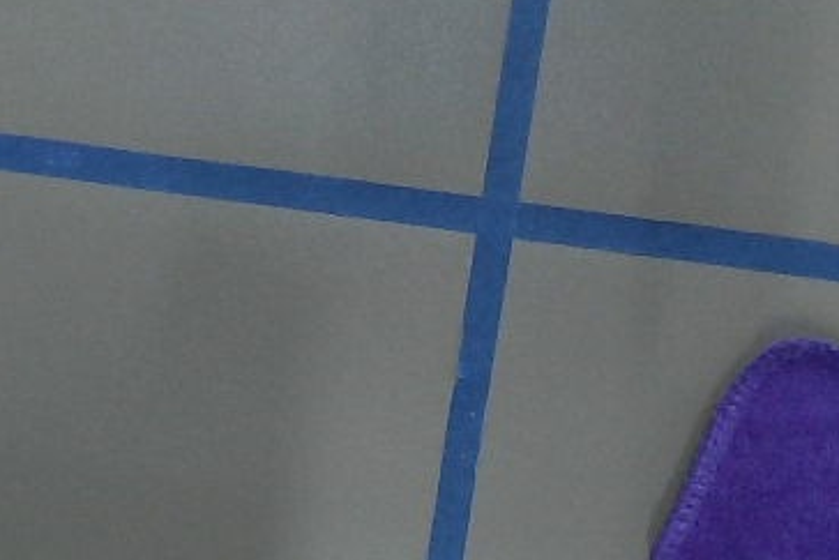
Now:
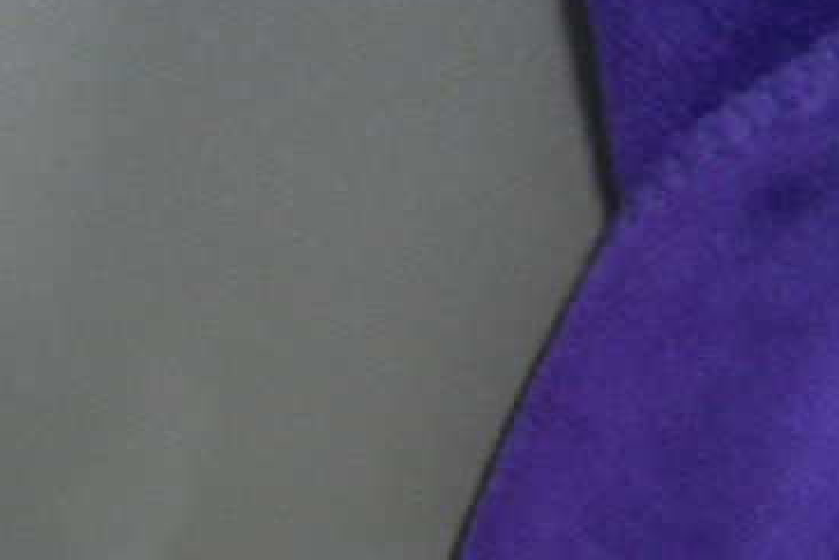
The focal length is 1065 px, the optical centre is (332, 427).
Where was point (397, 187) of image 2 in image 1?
out of view
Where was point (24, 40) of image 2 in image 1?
out of view
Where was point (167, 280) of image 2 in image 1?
out of view
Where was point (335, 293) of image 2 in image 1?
out of view
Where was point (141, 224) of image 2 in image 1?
out of view
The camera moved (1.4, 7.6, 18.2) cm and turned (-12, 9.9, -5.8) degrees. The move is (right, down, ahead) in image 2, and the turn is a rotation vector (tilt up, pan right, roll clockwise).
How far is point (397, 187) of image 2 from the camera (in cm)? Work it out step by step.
Same point in image 1: out of view, so can't triangulate
Depth: about 13.6 cm
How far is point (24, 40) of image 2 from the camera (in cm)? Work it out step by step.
Same point in image 1: out of view, so can't triangulate
Depth: about 12.7 cm
